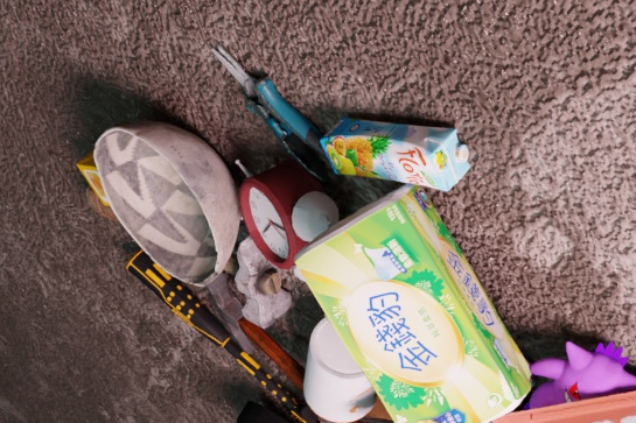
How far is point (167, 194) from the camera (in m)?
1.030
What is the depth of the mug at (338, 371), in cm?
113.1
